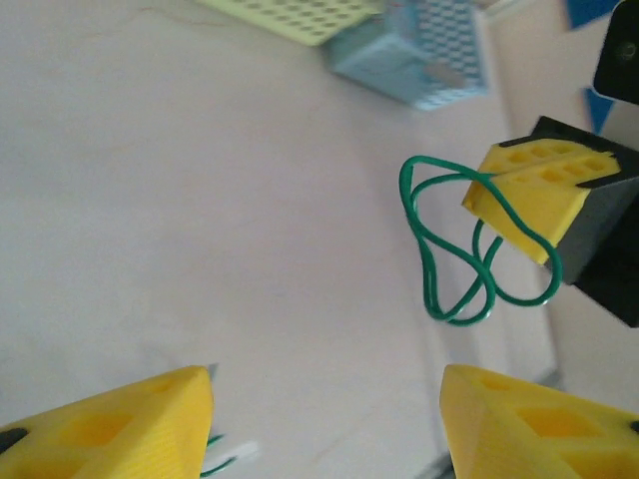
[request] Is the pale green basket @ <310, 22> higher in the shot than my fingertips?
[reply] Yes.
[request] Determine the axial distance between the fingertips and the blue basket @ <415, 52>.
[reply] Along the tool axis, the blue basket @ <415, 52> sits beyond the tool tip by 337 mm.
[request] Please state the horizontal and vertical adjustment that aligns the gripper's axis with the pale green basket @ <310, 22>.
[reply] The in-plane displacement from the gripper axis to the pale green basket @ <310, 22> amounts to 13 mm left and 95 mm up.
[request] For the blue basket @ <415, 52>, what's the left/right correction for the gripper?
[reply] Lining my fingers up with the blue basket @ <415, 52> takes a sideways move of 86 mm right.
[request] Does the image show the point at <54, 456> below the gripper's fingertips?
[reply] Yes.
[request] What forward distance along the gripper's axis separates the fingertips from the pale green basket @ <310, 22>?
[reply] The forward distance from the fingertips along the approach axis to the pale green basket @ <310, 22> is 326 mm.
